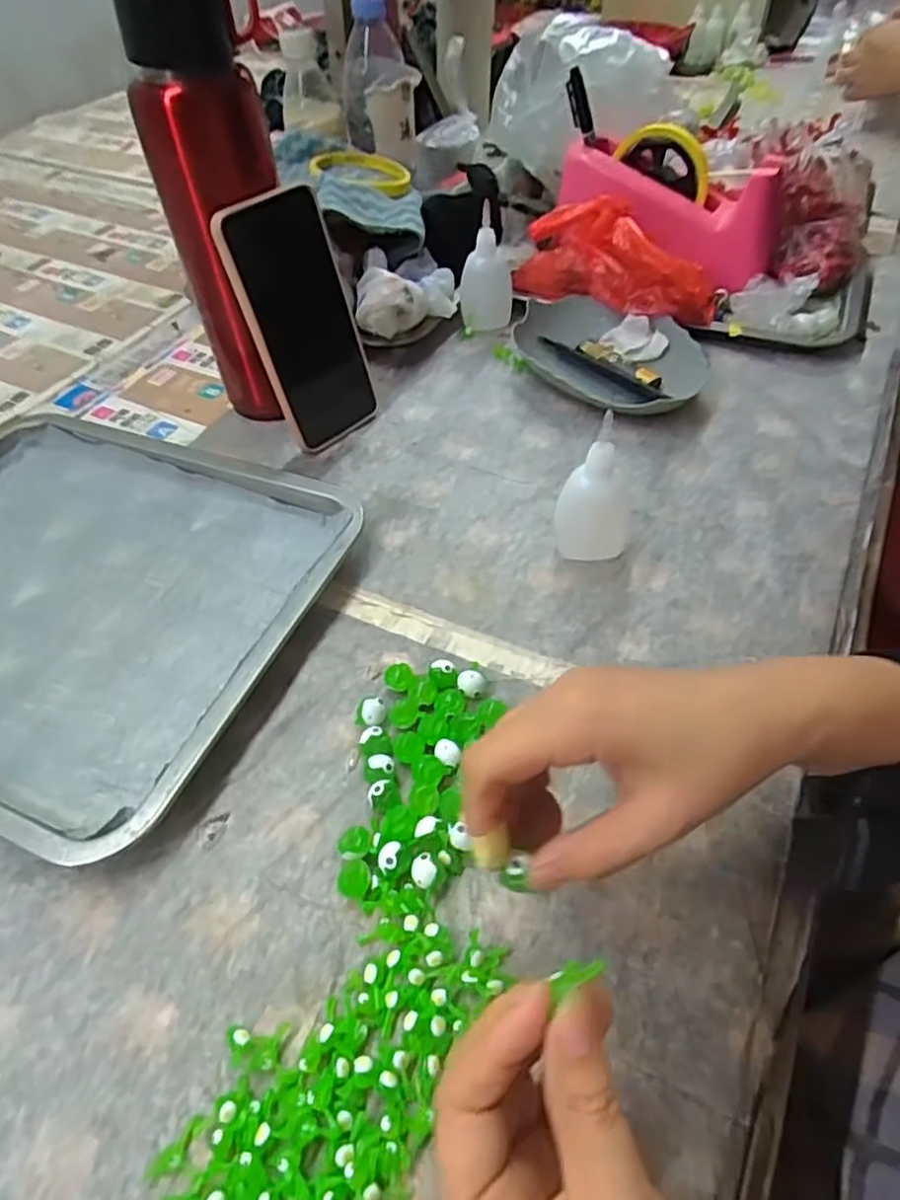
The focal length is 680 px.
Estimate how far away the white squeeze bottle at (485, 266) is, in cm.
59.7
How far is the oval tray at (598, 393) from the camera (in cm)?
55.3
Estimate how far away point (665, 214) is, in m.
0.560
